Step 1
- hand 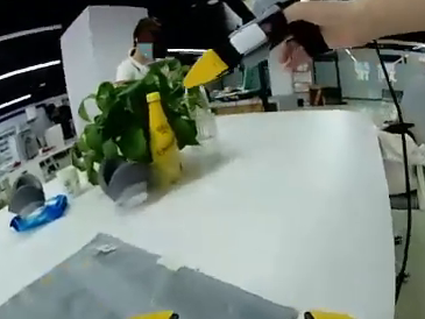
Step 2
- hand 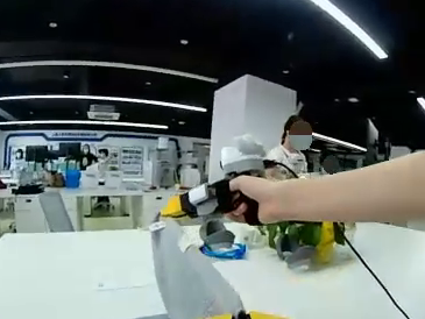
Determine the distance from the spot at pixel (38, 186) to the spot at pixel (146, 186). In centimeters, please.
~150.2 cm.

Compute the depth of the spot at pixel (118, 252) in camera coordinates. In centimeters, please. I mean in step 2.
~82.6 cm.

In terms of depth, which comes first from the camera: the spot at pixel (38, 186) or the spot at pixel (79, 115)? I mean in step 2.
The spot at pixel (38, 186).

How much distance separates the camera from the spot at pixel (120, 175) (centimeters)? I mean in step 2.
~338.9 cm.

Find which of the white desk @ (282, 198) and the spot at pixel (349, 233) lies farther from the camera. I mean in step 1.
The white desk @ (282, 198).

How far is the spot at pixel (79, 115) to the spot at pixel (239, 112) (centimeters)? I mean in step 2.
~426.0 cm.

